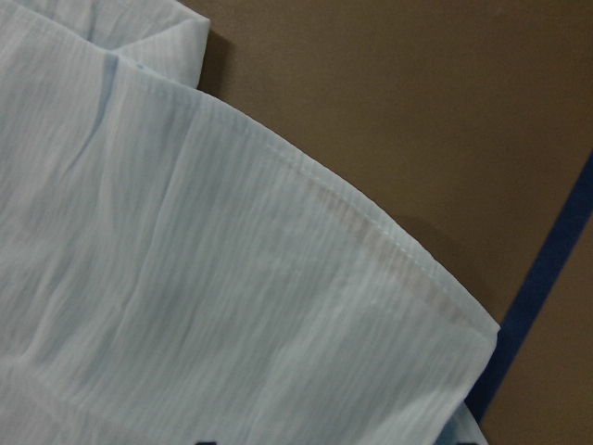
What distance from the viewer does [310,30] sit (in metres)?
0.190

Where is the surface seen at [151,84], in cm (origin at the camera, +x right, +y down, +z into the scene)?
(-6.8, -6.3, 19.9)

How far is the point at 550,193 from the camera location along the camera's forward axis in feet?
0.544

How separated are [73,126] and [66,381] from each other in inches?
4.96

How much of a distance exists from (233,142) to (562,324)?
15.3 centimetres

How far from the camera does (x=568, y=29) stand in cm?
16.5

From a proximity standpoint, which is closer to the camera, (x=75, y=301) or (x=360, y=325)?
(x=360, y=325)

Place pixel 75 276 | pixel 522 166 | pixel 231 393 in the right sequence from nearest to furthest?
pixel 522 166 < pixel 231 393 < pixel 75 276

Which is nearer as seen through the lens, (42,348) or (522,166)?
(522,166)

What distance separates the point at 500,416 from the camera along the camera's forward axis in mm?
167

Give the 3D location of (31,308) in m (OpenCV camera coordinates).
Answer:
(-0.135, 0.044, 0.216)

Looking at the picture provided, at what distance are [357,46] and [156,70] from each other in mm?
93

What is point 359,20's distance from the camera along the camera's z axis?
0.607 feet

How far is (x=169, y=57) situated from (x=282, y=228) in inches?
3.76

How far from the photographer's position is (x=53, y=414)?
211mm

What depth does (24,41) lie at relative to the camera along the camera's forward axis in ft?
0.728

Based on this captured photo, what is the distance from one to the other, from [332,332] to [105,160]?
0.443 ft

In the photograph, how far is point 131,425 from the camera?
0.659 feet

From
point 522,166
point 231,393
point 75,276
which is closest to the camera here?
point 522,166

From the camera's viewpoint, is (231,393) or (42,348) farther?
(42,348)

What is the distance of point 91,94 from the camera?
21.1 centimetres

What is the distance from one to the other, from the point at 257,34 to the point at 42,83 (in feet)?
0.380

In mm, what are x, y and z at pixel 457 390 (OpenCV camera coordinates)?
(62, 66, 166)
